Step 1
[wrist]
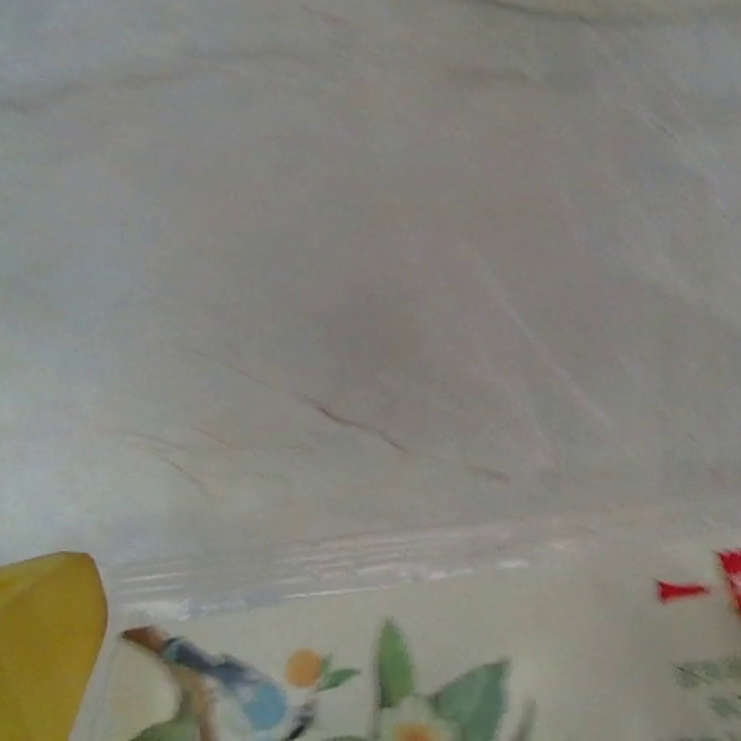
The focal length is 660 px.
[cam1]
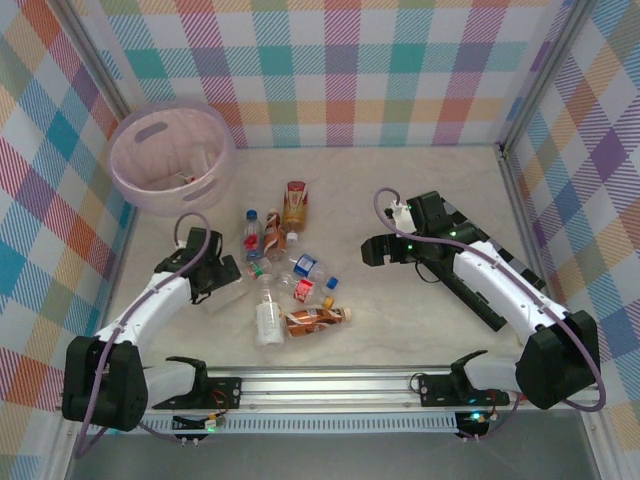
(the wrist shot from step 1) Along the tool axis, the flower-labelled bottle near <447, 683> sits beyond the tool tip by 3cm.
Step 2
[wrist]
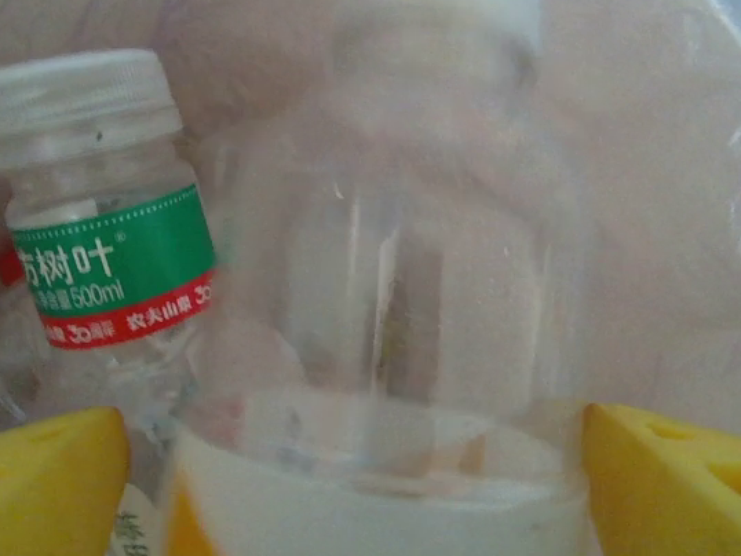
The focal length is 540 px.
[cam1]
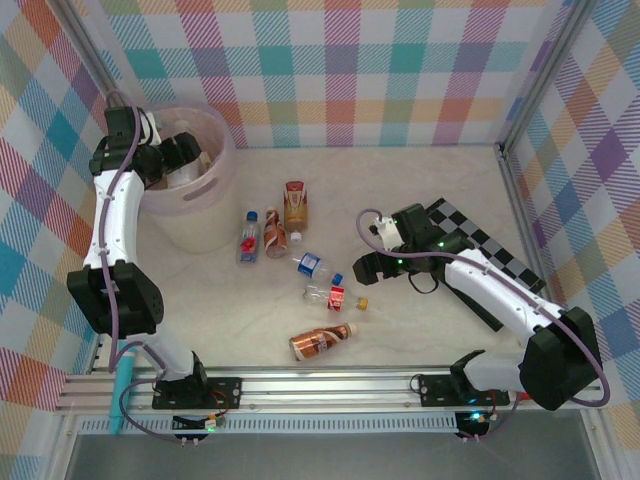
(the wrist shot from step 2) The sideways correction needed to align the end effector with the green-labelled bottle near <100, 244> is 5cm to the left.
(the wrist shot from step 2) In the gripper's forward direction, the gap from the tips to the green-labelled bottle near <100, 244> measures 3cm.
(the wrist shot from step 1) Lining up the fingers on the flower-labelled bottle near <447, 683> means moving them 1cm to the right and 6cm down.
